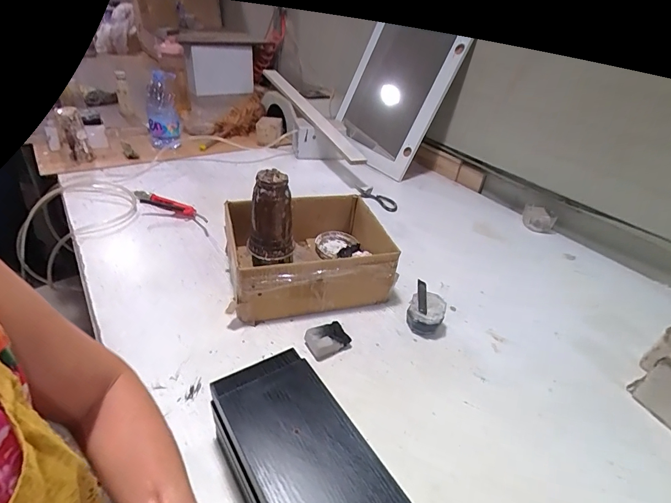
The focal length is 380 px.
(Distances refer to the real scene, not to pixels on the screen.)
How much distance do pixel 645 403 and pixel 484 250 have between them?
51.0cm

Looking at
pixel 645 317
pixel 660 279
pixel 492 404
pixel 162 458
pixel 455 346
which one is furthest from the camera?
pixel 660 279

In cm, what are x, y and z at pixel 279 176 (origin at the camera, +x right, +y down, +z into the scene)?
(-10.2, -13.6, 69.6)

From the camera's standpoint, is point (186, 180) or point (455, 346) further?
point (186, 180)

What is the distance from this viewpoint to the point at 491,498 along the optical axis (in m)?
0.495

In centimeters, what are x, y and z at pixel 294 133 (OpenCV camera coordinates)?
(-18.1, -52.0, 168.0)

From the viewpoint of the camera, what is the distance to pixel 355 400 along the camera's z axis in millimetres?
605

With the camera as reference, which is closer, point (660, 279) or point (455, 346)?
point (455, 346)

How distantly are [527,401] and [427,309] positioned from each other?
21.9 cm

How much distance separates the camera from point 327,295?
748mm

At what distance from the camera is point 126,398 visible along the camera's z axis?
0.375m

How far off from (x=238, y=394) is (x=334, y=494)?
15.7 centimetres

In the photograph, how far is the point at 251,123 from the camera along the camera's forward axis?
1.865m

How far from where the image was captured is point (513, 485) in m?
0.511

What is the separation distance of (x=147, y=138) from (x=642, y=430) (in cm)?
185.0

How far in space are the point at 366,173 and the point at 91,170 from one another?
38.80 inches

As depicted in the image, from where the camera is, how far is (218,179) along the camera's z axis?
54.16 inches

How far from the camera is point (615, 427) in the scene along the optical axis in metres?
0.614

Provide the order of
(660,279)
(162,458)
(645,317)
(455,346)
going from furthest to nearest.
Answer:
(660,279) → (645,317) → (455,346) → (162,458)

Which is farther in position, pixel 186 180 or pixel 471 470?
pixel 186 180

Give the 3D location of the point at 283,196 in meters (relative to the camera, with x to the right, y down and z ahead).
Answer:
(-0.095, -0.100, 0.699)

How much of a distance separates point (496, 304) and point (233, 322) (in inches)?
21.90

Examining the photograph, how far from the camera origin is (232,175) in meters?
1.401
